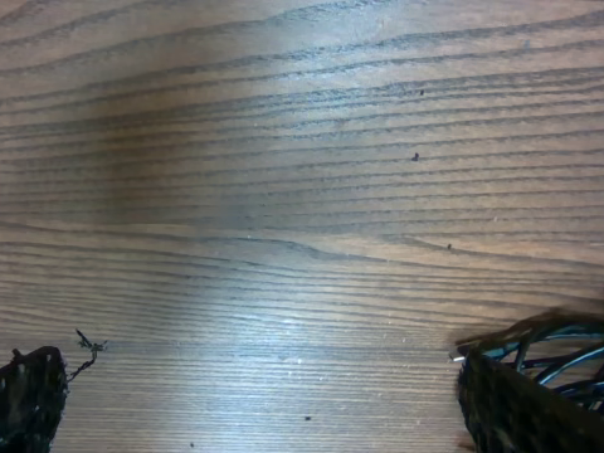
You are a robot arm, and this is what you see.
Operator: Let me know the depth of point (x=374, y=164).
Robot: 0.21 metres
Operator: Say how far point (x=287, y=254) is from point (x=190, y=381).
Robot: 0.10 metres
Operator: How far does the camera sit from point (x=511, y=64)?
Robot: 0.20 metres
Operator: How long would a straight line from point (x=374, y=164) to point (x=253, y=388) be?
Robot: 0.15 metres
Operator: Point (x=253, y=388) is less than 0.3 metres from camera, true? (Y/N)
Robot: Y
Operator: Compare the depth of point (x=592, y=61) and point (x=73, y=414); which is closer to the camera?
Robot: point (x=592, y=61)
